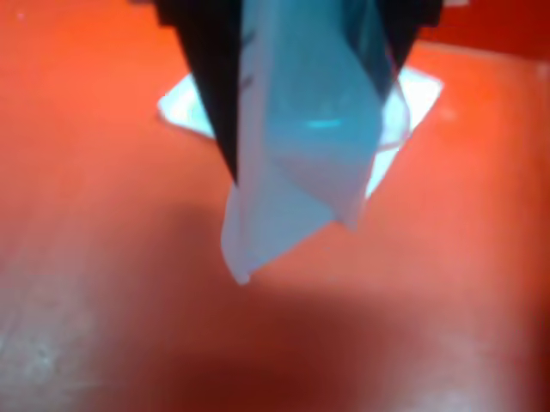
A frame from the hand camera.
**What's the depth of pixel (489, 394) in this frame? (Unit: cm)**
In this image, the depth of pixel (489, 394) is roughly 15.4cm.

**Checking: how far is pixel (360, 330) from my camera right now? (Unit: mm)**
Pixel (360, 330) is at a depth of 162mm.

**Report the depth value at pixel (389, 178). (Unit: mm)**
From the viewpoint of this photo, pixel (389, 178) is 191mm away.

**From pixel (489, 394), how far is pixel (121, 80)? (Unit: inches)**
The 3D distance between pixel (489, 394) and pixel (121, 80) comes to 6.7in.

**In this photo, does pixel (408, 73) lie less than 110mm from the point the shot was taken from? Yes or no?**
No

